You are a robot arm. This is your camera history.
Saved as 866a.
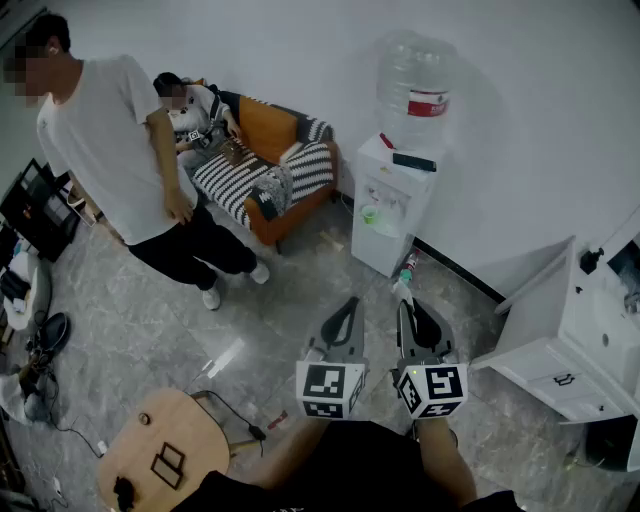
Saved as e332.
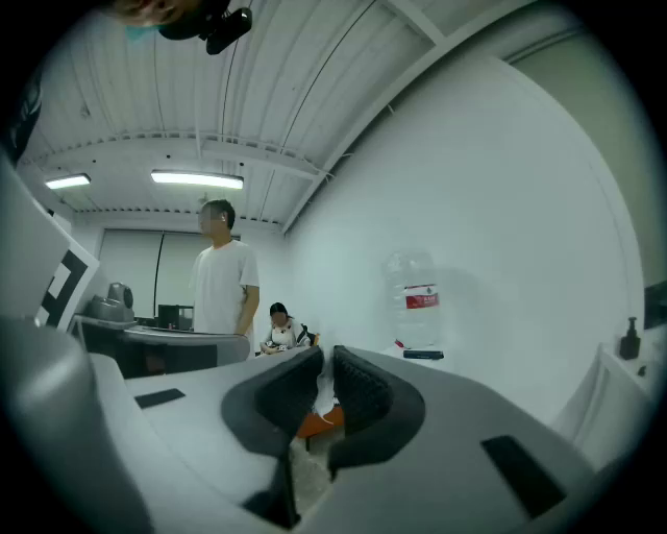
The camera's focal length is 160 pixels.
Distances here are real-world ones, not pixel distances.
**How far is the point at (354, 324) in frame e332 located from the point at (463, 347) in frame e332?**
The distance is about 0.91 meters.

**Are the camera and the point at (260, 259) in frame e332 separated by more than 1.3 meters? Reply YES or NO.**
YES

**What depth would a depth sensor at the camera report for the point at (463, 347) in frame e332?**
Its depth is about 0.62 meters.

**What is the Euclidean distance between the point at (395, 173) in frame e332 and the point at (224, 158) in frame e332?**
Roughly 1.86 meters in a straight line.

